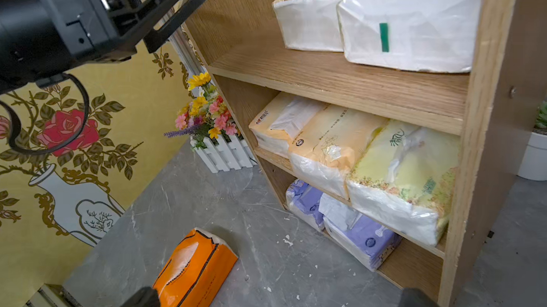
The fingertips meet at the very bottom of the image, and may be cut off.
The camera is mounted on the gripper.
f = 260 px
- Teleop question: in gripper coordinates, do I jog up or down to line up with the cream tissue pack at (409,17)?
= up
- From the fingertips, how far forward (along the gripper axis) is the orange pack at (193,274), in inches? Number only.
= 9.3
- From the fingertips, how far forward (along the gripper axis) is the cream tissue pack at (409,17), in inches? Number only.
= 4.7
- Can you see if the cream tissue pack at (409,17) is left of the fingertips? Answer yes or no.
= No.
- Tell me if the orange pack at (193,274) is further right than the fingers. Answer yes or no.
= No.
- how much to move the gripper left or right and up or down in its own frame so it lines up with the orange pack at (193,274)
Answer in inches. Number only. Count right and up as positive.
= -5.4, -10.7
